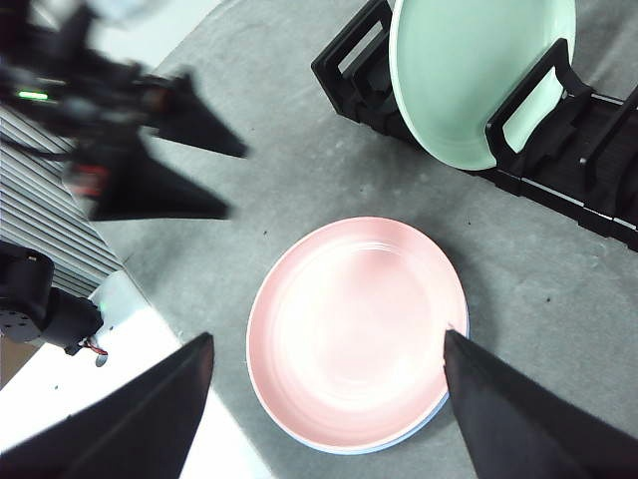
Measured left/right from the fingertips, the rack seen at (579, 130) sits 23 cm to the right.
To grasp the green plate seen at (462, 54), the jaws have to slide right.
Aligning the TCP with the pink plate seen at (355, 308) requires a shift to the right.
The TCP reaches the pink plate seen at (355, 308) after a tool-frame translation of 3 cm to the right, 14 cm down and 26 cm forward.
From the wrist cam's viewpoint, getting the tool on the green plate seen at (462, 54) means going up.
